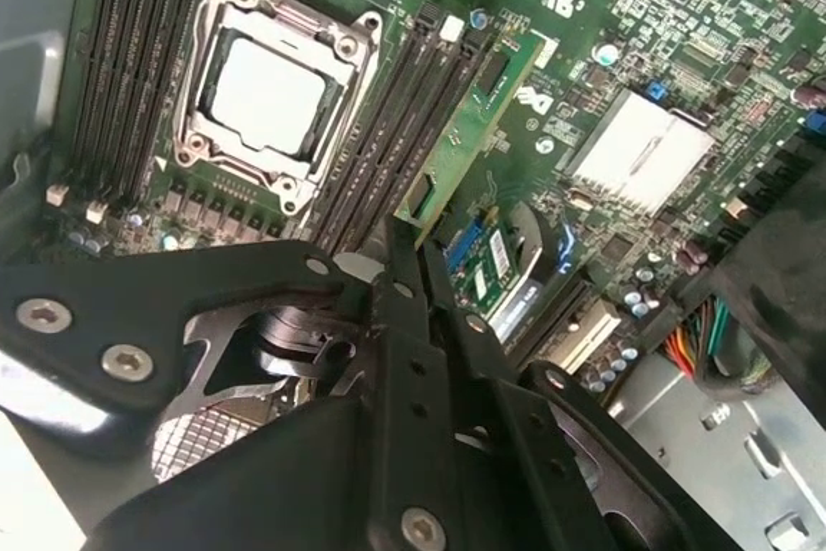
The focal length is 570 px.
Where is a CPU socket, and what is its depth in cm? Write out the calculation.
Position in the image: (278, 75)
Edges: (226, 170), (304, 4)
Span in pixels = sqrt((304 - 226)^2 + (170 - 4)^2) = 183 px
True span ≈ 8.3 cm
Distance = focal length * true span / span in pixels = 570 * 8.3 / 183 = 25.9 cm
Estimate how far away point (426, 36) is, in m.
0.235
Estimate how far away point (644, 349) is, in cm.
30.7
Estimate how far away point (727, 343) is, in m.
0.258
